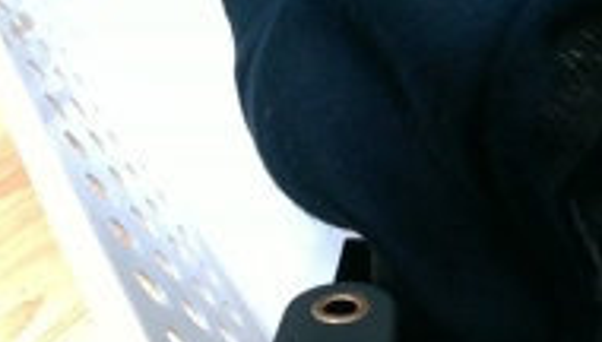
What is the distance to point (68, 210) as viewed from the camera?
0.138 m

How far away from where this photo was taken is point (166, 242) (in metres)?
0.177

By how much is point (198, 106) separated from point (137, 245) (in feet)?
0.337

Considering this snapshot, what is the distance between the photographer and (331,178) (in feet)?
0.273

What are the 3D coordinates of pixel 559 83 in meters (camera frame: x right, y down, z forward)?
(0.028, -0.010, 0.071)

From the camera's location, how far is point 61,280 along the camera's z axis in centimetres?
23.7

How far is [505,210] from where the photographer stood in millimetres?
76

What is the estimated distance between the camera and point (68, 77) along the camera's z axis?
0.705 feet

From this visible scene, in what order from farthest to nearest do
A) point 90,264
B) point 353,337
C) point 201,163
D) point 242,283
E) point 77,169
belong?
point 201,163 > point 242,283 > point 77,169 > point 90,264 > point 353,337

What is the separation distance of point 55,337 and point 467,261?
0.180 m

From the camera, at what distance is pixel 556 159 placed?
7.3 cm

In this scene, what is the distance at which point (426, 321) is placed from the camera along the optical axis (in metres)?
0.081

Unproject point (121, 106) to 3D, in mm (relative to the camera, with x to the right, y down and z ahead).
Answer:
(-60, -22, 256)

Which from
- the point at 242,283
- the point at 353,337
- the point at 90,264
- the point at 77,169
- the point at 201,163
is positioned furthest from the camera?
the point at 201,163

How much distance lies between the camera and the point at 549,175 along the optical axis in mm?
73

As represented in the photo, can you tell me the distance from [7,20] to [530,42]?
163 mm

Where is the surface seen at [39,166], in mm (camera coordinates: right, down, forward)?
(-50, -1, 147)

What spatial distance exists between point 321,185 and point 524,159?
0.083 feet

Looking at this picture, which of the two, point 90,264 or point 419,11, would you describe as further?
point 90,264

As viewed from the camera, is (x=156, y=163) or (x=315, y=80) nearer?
(x=315, y=80)

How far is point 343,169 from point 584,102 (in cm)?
2.9

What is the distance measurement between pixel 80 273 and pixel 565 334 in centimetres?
8.7

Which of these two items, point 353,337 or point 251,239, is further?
point 251,239
